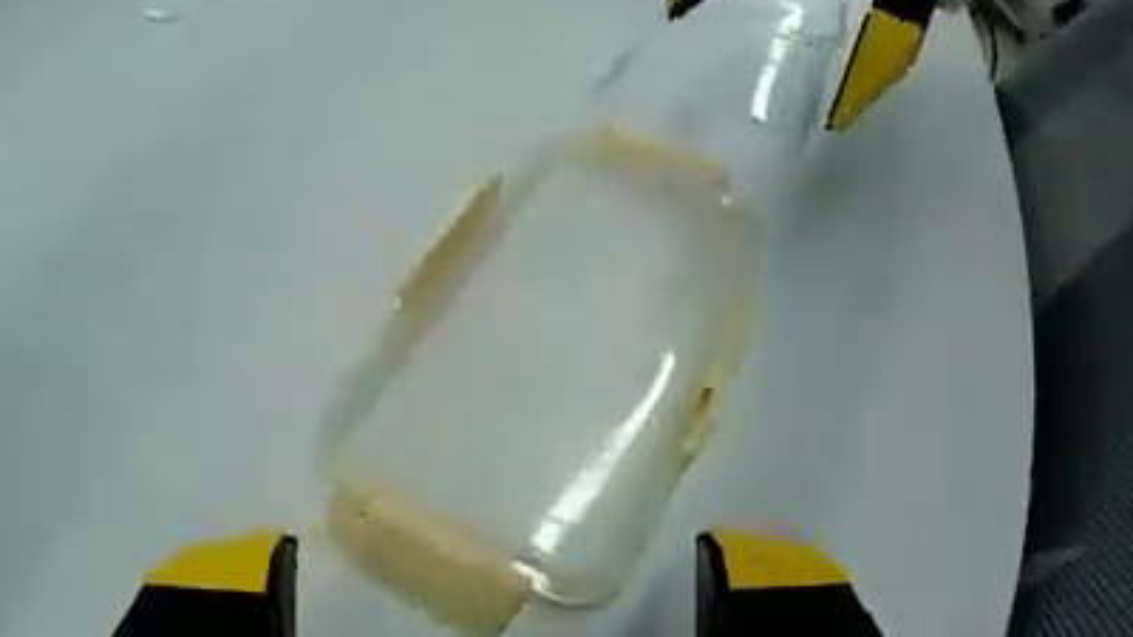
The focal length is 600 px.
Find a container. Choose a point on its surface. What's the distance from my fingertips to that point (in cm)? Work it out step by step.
Where the fingertips would meet: at (511, 489), depth ~ 12.4 cm
Container: at (519, 423), depth ~ 19.2 cm
Forward = object depth - fingertip depth = 19.2 - 12.4 = 6.8 cm
Right of the fingertips ~ 0.1 cm
Down from the fingertips ~ 0.4 cm
Distance = sqrt(forward**2 + right**2 + down**2) = sqrt(6.8**2 + 0.1**2 + 0.4**2) = 6.8 cm
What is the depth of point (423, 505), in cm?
17.4
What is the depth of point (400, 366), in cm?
20.5
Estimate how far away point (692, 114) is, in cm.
29.4
